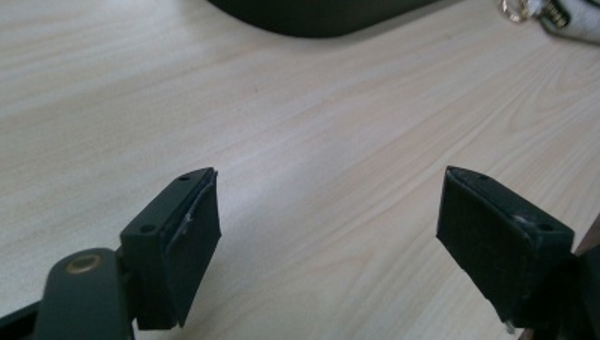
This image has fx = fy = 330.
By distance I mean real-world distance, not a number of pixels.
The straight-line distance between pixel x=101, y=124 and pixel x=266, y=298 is 9.9 cm.
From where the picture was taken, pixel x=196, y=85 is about 15.8 cm away.
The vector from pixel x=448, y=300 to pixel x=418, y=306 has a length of 1.6 cm.
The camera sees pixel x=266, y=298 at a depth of 12.6 cm.
